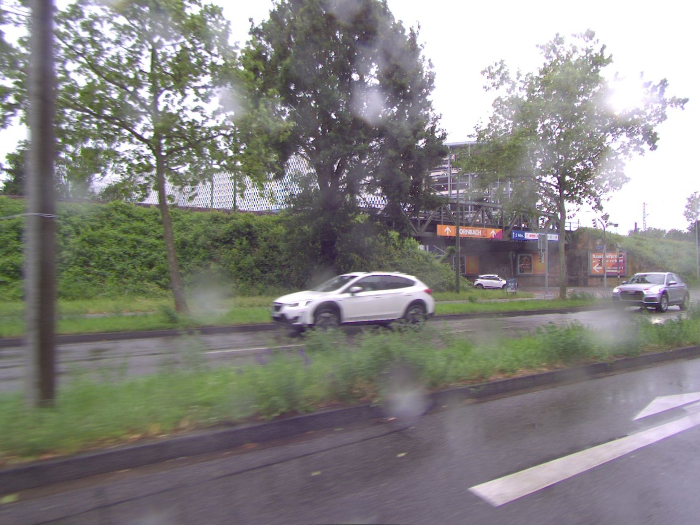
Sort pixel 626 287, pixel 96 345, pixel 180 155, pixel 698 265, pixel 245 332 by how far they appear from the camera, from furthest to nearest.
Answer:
pixel 698 265 → pixel 626 287 → pixel 180 155 → pixel 245 332 → pixel 96 345

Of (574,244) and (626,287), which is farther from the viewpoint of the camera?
(574,244)

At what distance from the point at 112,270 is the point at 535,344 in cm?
2268

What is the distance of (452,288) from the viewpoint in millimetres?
29666

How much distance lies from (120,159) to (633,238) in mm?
57541

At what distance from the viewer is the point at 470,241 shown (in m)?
55.0

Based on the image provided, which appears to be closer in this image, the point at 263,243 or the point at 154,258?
the point at 154,258

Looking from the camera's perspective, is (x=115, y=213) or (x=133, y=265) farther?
(x=115, y=213)

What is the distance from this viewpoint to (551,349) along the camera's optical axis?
6.11 meters

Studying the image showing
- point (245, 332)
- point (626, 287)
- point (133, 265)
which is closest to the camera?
point (245, 332)

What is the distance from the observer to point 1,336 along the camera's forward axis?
9.26 meters

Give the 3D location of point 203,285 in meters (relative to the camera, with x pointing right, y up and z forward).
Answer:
(-8.21, -1.22, 24.43)

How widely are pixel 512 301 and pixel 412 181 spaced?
9.82 metres

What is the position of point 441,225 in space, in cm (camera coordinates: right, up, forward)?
(904, 348, 4236)

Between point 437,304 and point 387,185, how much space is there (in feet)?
36.1

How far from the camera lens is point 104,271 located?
23.0 metres

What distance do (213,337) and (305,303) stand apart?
2804 mm

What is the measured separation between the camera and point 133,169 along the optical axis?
1538 centimetres

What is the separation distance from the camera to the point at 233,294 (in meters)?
23.4

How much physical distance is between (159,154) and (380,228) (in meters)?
12.8

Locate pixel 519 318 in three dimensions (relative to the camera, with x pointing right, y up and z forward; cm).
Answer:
(324, -103, 812)

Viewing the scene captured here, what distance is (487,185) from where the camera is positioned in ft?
80.1

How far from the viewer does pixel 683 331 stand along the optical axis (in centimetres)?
797
